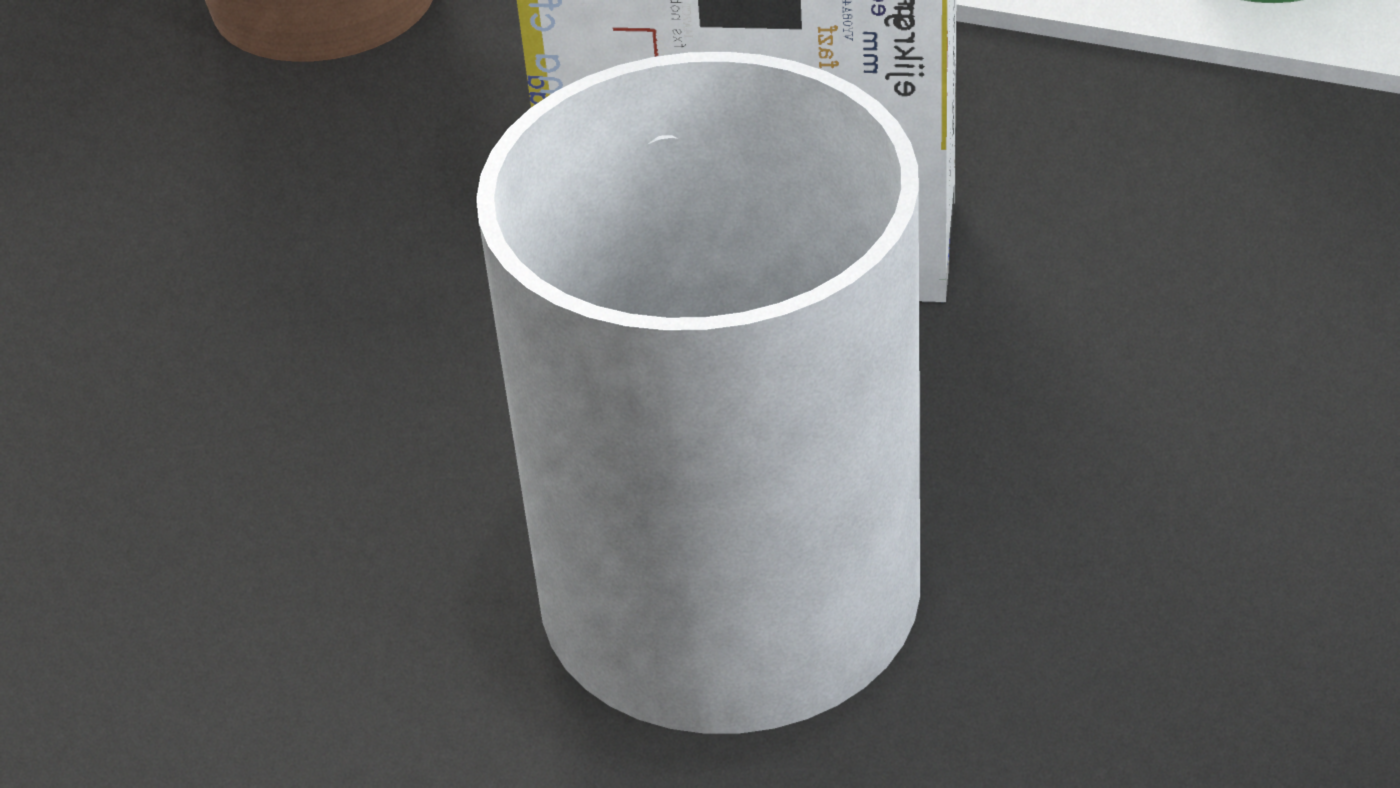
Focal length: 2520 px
### Tell me if point (105, 143) is nearer to the camera than 95 cm. (Y/N)
Y

### how far away is point (783, 643) from the mug at (721, 434)
In centimetres, please.
5.8 cm

### Identify whichever of the mug at (721, 434) and point (1224, 24) lies farther from the camera.
Point (1224, 24)

